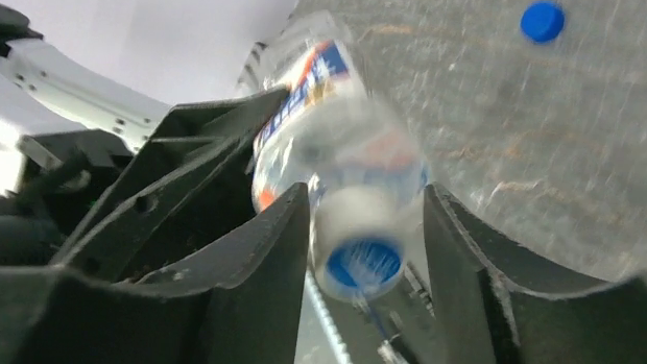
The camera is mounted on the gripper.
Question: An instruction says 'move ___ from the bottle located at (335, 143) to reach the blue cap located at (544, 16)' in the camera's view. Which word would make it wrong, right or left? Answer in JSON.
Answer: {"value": "left"}

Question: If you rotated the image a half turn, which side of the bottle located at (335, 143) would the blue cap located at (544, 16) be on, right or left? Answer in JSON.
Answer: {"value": "left"}

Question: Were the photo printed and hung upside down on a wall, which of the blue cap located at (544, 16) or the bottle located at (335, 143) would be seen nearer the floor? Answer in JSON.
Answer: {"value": "the blue cap"}

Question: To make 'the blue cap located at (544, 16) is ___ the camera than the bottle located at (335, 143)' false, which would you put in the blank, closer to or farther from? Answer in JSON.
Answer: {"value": "closer to"}

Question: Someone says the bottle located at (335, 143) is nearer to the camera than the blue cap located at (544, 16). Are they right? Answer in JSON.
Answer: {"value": "yes"}

